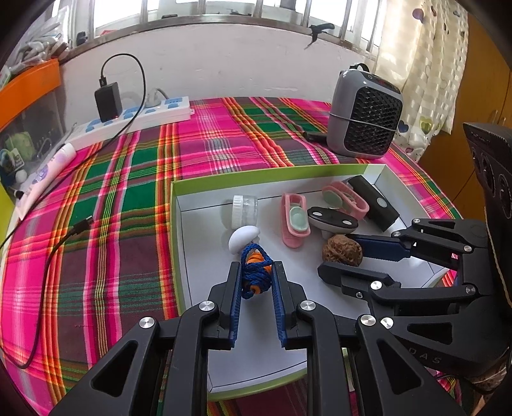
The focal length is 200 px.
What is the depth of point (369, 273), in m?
0.10
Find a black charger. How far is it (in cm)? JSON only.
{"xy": [108, 102], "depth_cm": 22.2}
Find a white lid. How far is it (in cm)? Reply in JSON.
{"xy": [244, 211], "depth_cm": 14.2}
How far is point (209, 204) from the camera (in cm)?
16.8
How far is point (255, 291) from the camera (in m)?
0.12
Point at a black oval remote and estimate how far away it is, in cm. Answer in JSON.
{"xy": [332, 219], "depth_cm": 15.1}
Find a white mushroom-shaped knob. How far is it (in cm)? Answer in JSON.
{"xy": [243, 238], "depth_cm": 13.0}
